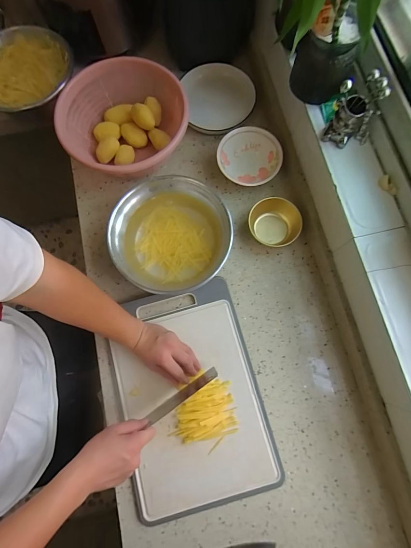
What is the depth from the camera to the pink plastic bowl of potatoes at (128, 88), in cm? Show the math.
Opposite edges: (53, 116), (187, 116)
Physical span across the view ≈ 31.9 cm
Span in pixels = 187 - 53 = 134 px
Focal length ≈ 280 px
Depth = focal length × physical span / span in pixels = 280 × 31.9 / 134 = 66.7 cm
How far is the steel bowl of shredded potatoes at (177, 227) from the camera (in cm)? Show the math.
Opposite edges: (106, 236), (233, 236)
Physical span across the view ≈ 27.9 cm
Span in pixels = 233 - 106 = 127 px
Depth = focal length × physical span / span in pixels = 280 × 27.9 / 127 = 61.5 cm
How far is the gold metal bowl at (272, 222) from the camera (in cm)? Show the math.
Opposite edges: (247, 222), (302, 222)
Physical span across the view ≈ 12.5 cm
Span in pixels = 302 - 247 = 55 px
Depth = focal length × physical span / span in pixels = 280 × 12.5 / 55 = 63.6 cm
